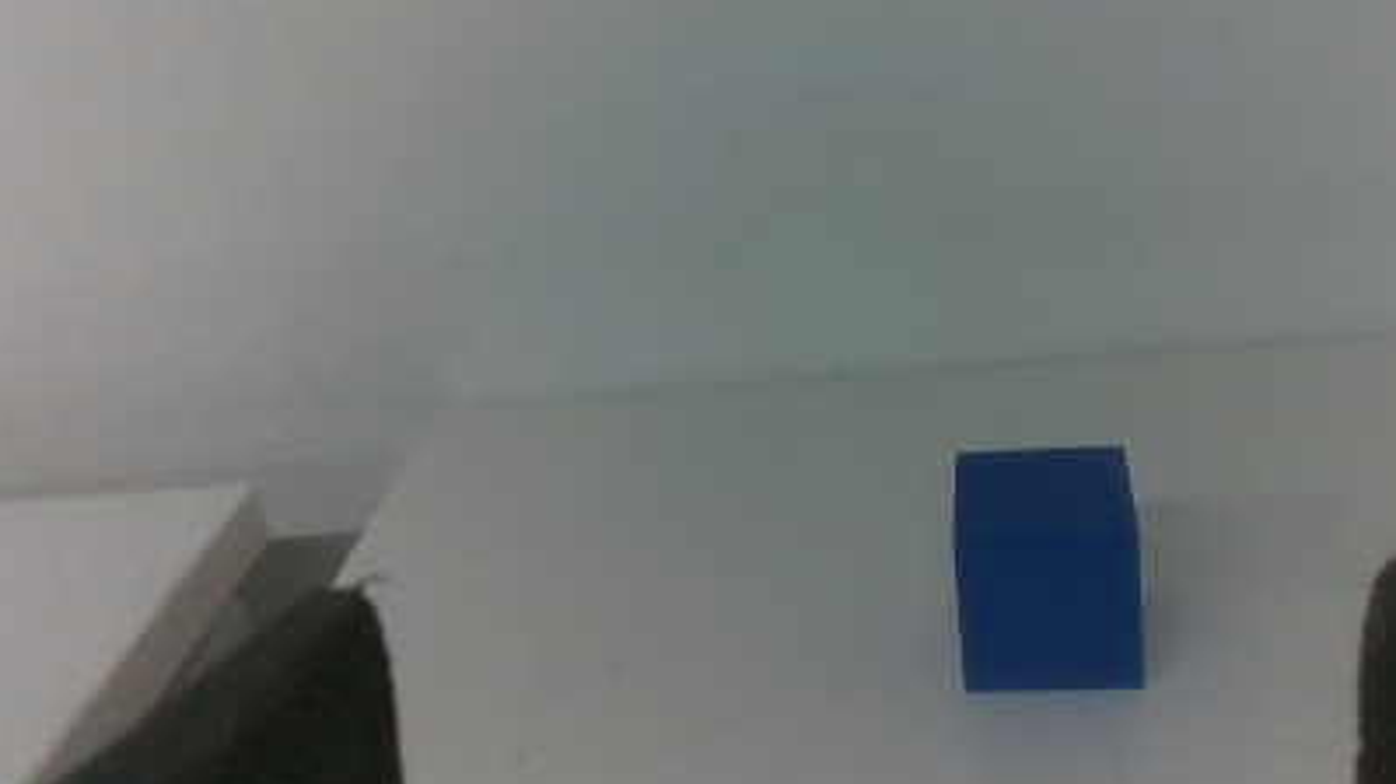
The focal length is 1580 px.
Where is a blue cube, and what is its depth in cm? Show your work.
Location: (1047, 509)
Endpoints: (1045, 449), (1051, 687)
Size in the image = √((1051 − 1045)² + (687 − 449)²) = 238 px
Physical size ≈ 6.7 cm
Depth = focal length × physical size ÷ size in the image = 1580 × 6.7 ÷ 238 = 44.5 cm
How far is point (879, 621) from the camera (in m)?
0.491
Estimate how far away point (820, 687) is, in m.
0.463
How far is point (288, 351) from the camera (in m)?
0.658
